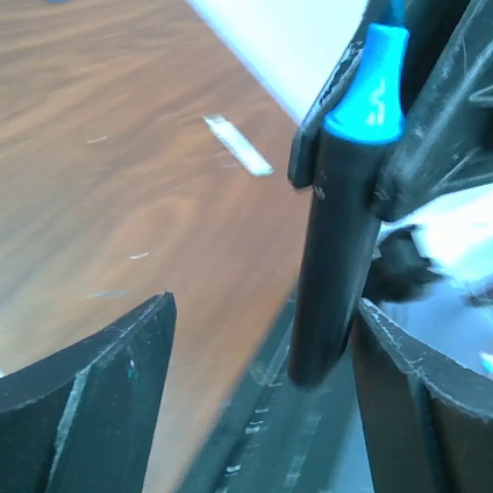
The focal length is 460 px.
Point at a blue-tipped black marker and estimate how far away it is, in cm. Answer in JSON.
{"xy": [364, 124], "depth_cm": 9.3}
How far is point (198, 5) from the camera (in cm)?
75.7
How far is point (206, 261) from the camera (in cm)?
51.3
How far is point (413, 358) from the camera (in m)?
0.097
